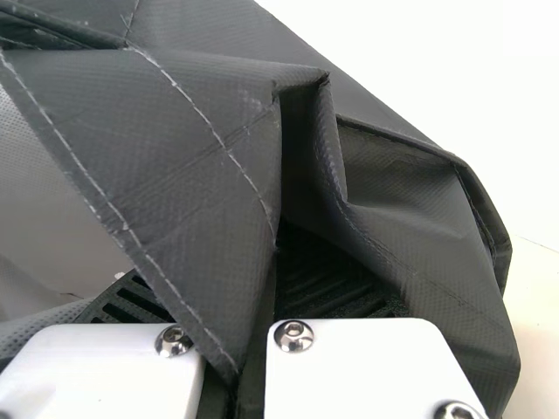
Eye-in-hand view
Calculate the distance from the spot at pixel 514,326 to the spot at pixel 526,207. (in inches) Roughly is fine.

4in

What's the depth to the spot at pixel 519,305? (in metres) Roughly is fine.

0.28m

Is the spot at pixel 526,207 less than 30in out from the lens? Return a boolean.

true

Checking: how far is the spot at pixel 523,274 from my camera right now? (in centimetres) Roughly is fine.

29cm

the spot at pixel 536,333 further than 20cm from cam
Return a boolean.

true

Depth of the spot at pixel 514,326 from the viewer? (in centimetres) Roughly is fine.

27cm

